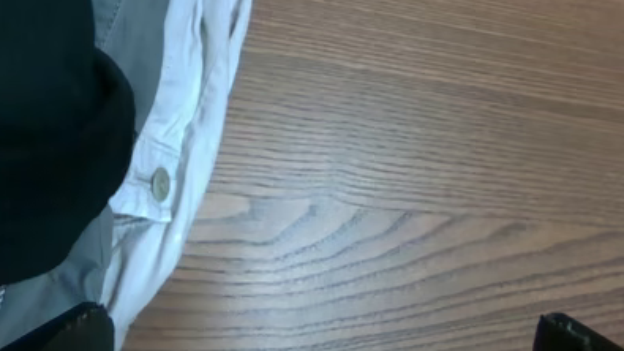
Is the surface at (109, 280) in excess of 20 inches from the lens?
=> no
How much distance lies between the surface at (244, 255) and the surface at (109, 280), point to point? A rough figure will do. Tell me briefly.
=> Measured point to point, the surface at (244, 255) and the surface at (109, 280) are 7 centimetres apart.
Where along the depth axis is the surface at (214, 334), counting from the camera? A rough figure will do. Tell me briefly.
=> The distance between the lens and the surface at (214, 334) is 28 centimetres.
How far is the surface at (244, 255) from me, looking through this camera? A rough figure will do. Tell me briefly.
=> The z-distance from the camera to the surface at (244, 255) is 29 centimetres.
